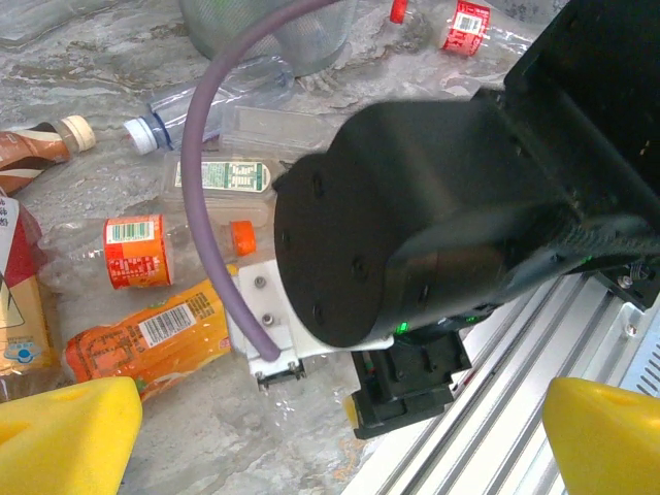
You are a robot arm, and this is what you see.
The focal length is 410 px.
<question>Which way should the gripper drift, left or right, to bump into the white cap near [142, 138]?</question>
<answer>left</answer>
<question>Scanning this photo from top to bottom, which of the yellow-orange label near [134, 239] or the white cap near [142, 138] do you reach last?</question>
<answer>the yellow-orange label</answer>
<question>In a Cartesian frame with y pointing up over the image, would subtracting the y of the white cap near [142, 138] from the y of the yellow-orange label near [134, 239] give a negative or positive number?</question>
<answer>negative</answer>
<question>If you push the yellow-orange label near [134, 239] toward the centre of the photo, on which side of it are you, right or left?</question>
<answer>left</answer>
